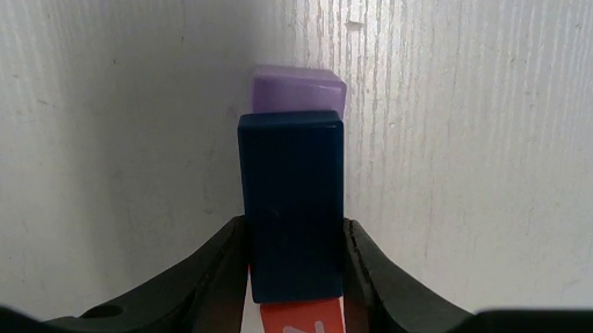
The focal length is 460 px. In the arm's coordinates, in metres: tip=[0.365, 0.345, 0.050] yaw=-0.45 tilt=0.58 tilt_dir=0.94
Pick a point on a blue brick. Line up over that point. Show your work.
Blue brick: at (290, 153)
Spot straight below the gripper: (296, 229)
Offset right in the image ≈ -0.001 m
Offset up in the image ≈ 0.028 m
Image right, in the arm's axes = (cos(yaw), sin(yaw)) = (cos(-0.45), sin(-0.45)) = (0.900, -0.435)
Image up, in the arm's axes = (-sin(yaw), cos(yaw)) = (0.435, 0.900)
Move = offset right × image right + offset up × image up = -0.001 × (0.900, -0.435) + 0.028 × (0.435, 0.900) = (0.011, 0.026) m
Target = tip + move = (0.365, 0.345) + (0.011, 0.026) = (0.376, 0.371) m
Distance to move = √(0.011² + 0.026²) = 0.028 m
Lined up before the move (within 0.02 m)? 0.028 ≥ 0.02, so no
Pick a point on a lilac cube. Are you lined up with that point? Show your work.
Lilac cube: at (281, 89)
Spot straight below the gripper: (296, 229)
Offset right in the image ≈ -0.004 m
Offset up in the image ≈ 0.045 m
Image right, in the arm's axes = (cos(yaw), sin(yaw)) = (cos(-0.45), sin(-0.45)) = (0.900, -0.435)
Image up, in the arm's axes = (-sin(yaw), cos(yaw)) = (0.435, 0.900)
Move = offset right × image right + offset up × image up = -0.004 × (0.900, -0.435) + 0.045 × (0.435, 0.900) = (0.016, 0.042) m
Target = tip + move = (0.365, 0.345) + (0.016, 0.042) = (0.381, 0.387) m
Distance to move = √(0.016² + 0.042²) = 0.045 m
Lined up (within 0.02 m)? 0.045 ≥ 0.02, so no
